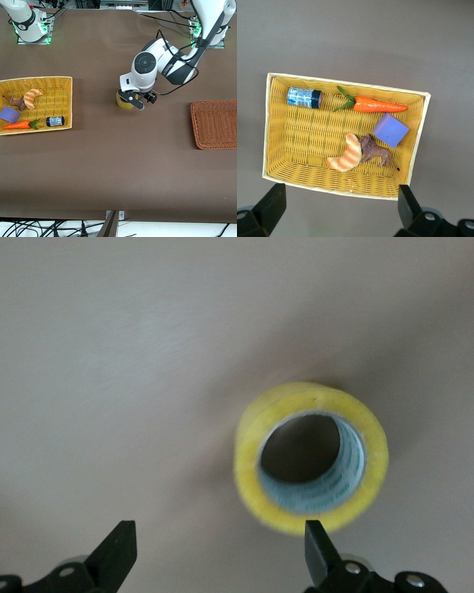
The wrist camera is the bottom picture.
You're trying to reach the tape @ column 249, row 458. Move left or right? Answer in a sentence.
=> The lateral correction needed for the tape @ column 249, row 458 is to the right.
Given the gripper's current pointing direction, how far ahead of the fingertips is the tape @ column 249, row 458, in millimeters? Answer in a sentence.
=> The along-axis distance from the fingertips to the tape @ column 249, row 458 works out to 26 millimeters.
